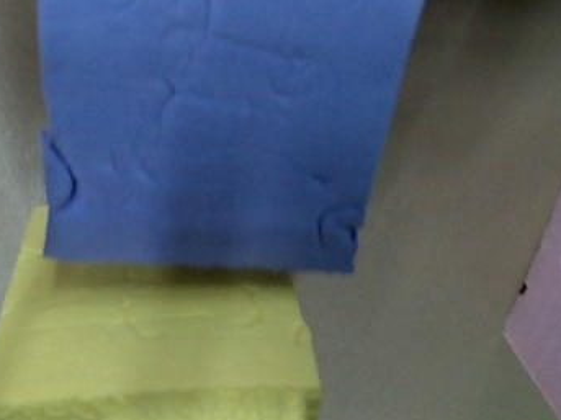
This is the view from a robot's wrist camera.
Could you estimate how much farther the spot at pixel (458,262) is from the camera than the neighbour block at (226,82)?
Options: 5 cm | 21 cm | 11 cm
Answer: 11 cm
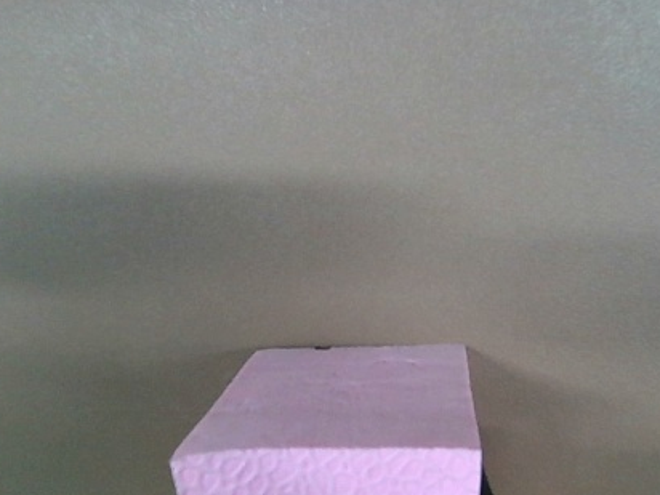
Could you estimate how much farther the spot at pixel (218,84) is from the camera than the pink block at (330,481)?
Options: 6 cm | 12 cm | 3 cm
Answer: 6 cm
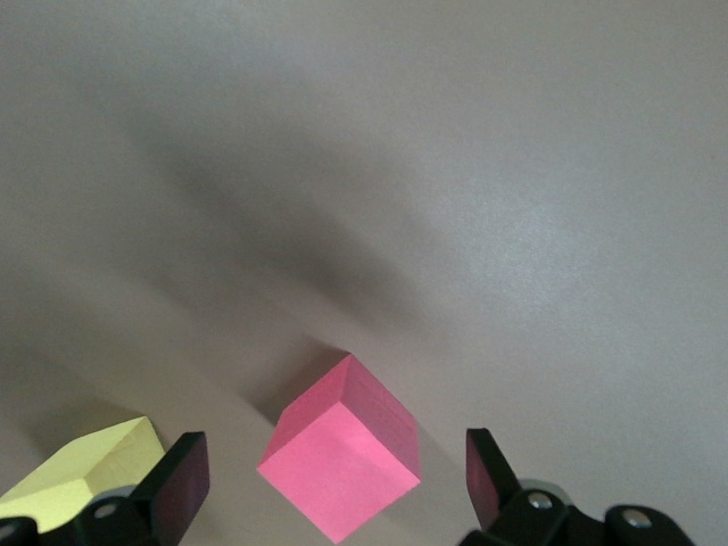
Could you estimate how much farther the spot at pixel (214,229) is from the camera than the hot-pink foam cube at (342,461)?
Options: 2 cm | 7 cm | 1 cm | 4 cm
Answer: 4 cm
